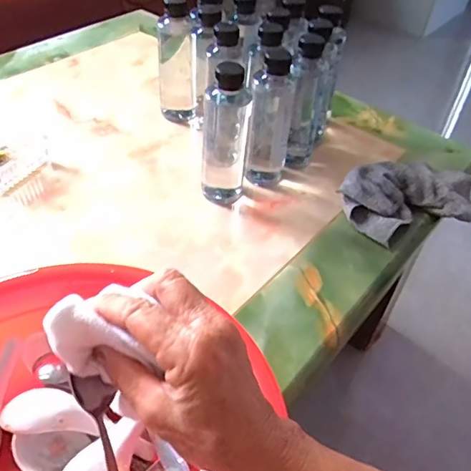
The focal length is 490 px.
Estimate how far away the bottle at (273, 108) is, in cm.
62.7
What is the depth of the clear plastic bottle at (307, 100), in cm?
66.1
